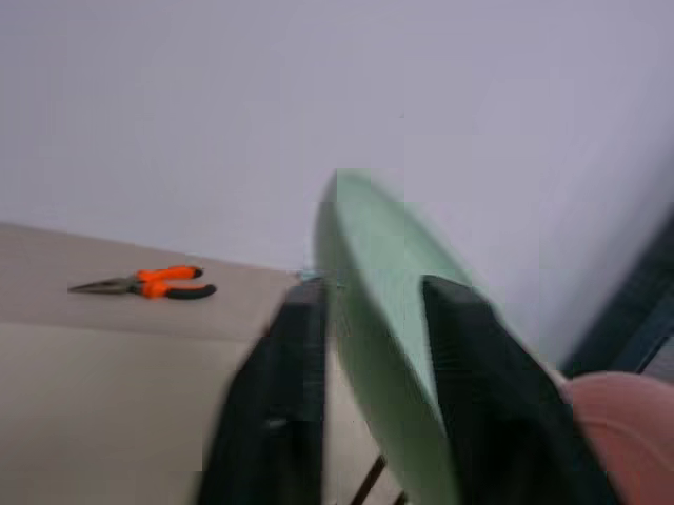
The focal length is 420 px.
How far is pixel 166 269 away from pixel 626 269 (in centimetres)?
107.3

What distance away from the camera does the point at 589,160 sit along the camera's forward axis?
82.2 centimetres

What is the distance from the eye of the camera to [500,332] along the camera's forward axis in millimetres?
72

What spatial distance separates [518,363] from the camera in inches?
2.59

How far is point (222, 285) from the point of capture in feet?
1.813

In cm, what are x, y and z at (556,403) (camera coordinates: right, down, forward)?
(3.3, 2.2, 6.2)

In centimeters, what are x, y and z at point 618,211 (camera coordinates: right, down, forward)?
(63.5, -10.1, 92.9)

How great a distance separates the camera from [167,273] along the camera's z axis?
511 millimetres

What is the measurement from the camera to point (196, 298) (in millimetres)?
505

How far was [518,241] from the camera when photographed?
0.852m

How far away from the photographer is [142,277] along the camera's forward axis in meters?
0.487

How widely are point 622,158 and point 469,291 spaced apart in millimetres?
976

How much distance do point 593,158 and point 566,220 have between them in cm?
13.5

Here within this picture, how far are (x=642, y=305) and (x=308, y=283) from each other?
115.2 centimetres

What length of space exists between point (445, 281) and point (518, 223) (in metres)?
0.815

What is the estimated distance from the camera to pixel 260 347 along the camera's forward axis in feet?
0.235

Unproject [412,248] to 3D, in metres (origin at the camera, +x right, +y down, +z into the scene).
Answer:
(0.045, -0.005, 0.251)
